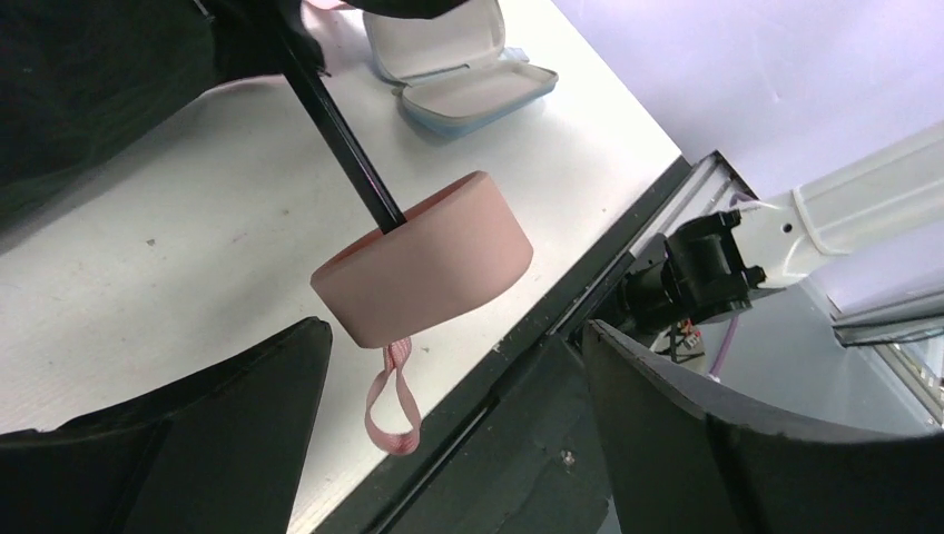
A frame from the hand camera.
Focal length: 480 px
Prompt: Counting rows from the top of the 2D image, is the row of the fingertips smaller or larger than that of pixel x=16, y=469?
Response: smaller

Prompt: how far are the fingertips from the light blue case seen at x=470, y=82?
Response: 41.4 cm

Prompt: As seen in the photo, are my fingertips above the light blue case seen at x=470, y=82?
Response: no

